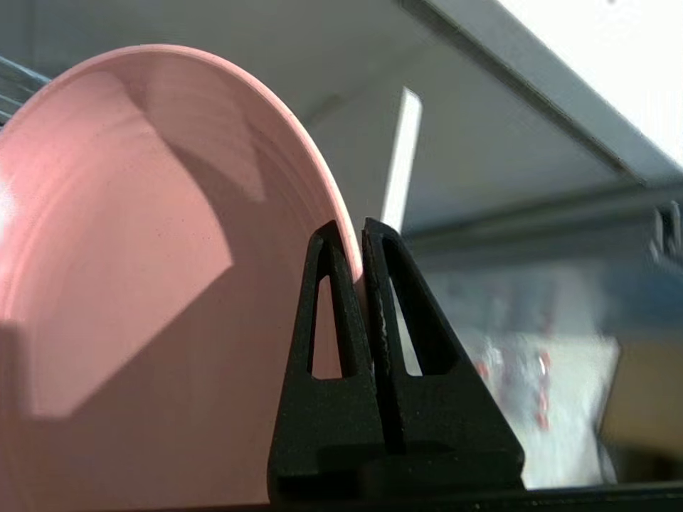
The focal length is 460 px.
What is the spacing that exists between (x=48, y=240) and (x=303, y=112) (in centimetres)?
41.5

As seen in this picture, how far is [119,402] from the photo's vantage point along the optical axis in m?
0.206

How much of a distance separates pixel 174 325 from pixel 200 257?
0.033 m

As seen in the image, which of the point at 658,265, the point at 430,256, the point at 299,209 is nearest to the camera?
the point at 299,209

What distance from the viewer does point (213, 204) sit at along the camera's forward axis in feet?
0.631

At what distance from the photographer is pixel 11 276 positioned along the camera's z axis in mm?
219

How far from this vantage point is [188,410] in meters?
0.190

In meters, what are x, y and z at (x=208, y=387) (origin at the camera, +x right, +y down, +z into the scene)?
(-0.055, 0.054, 0.187)

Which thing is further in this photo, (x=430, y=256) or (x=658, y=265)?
(x=430, y=256)

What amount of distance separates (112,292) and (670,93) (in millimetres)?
605

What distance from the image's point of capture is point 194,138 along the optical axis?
190mm

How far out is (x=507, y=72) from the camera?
0.456m

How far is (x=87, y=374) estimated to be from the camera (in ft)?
0.700

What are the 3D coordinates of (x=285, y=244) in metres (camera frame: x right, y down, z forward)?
(-0.021, -0.004, 0.172)

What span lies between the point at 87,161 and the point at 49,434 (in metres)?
0.128

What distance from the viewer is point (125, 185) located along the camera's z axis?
21.1cm

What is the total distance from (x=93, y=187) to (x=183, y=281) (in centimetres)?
6.8

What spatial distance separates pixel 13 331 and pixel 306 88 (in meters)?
0.421

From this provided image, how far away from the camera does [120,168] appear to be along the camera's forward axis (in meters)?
0.210

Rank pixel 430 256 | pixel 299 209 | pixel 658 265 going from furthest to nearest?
pixel 430 256 > pixel 658 265 > pixel 299 209

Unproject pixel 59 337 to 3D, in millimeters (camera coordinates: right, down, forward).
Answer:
(-138, 40, 220)
